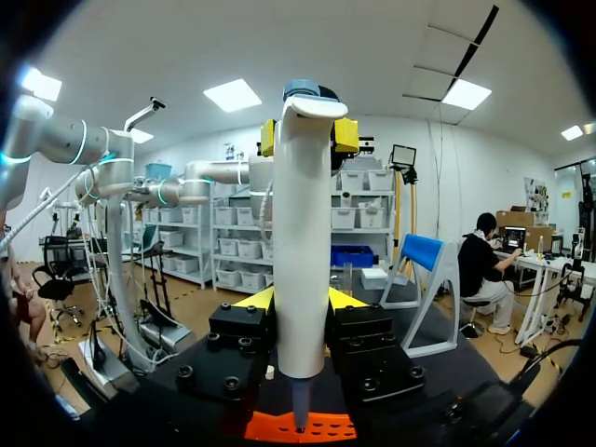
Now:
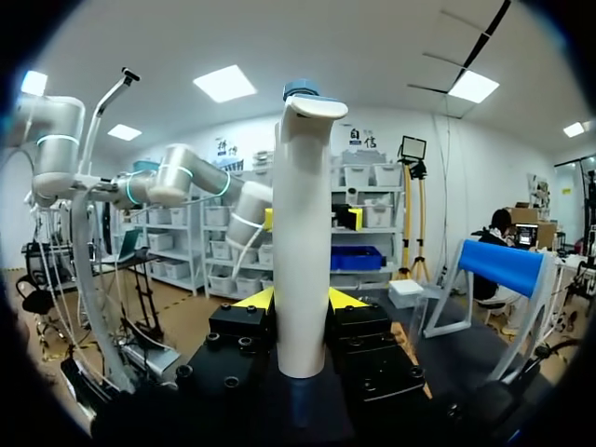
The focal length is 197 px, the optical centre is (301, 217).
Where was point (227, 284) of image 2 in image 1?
[233, 278]
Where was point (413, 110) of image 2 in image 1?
[409, 117]
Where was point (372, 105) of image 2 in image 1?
[369, 114]
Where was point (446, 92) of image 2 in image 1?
[440, 100]
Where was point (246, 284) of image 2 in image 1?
[250, 278]
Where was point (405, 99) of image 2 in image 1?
[400, 107]
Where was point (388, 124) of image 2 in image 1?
[386, 131]
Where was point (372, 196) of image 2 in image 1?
[366, 199]
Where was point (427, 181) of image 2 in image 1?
[419, 185]
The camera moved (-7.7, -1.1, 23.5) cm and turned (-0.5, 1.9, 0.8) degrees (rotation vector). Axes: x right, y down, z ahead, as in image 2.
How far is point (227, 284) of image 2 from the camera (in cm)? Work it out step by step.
In image 1: (233, 278)
Lens distortion: too large to triangulate
Estimated depth ≈ 214.3 cm
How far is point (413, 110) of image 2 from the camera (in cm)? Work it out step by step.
In image 1: (409, 117)
Lens distortion: too large to triangulate
Estimated depth ≈ 225.3 cm
